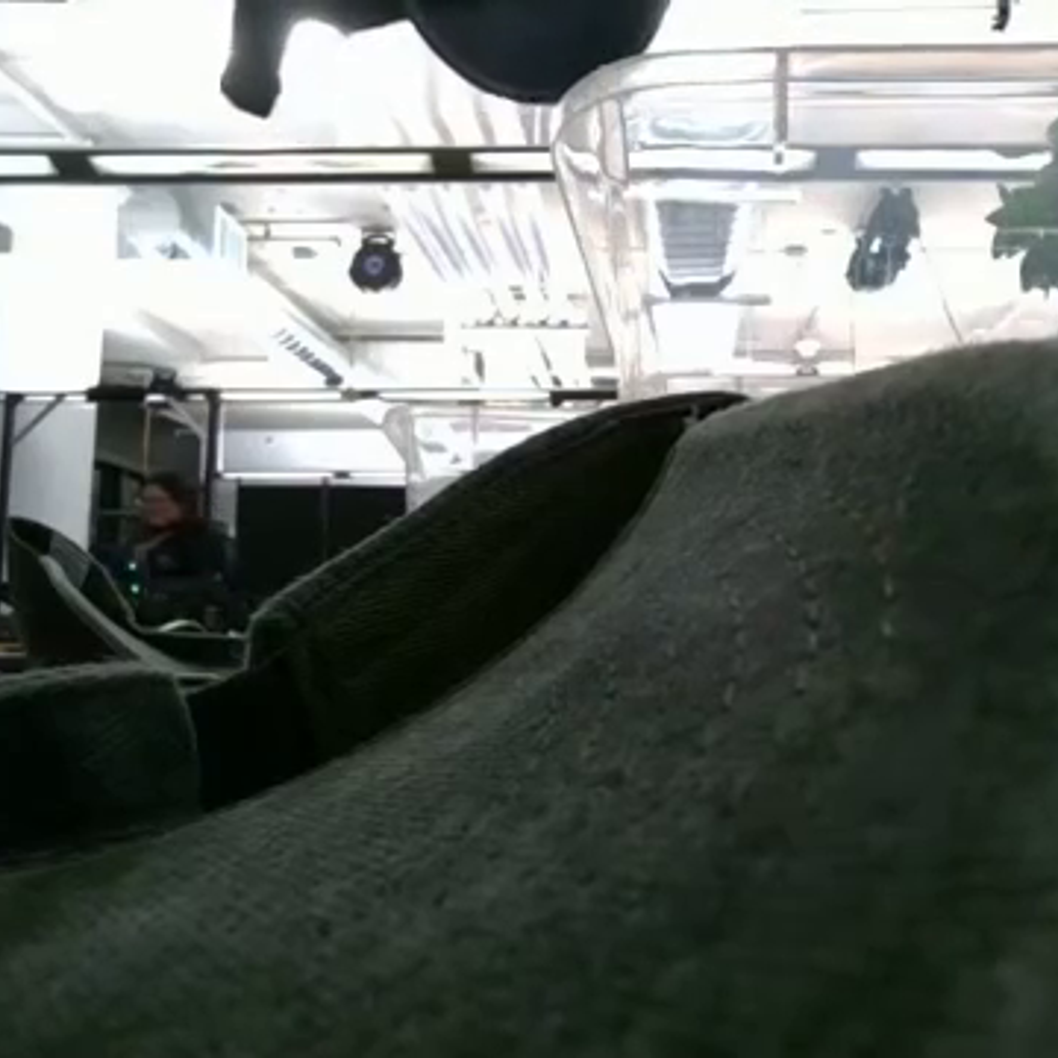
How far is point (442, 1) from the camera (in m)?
0.496
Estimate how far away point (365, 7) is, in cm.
46.9
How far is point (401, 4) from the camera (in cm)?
48.1
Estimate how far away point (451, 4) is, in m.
0.502
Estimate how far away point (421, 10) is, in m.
0.493
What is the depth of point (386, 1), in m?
0.473
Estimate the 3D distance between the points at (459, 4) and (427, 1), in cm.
2.2
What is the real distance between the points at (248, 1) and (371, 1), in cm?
6.8
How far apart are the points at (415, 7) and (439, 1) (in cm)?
1.3
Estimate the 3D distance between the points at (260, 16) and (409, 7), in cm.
7.4
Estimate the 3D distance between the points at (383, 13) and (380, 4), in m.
0.007
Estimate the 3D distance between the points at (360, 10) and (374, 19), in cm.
1.2
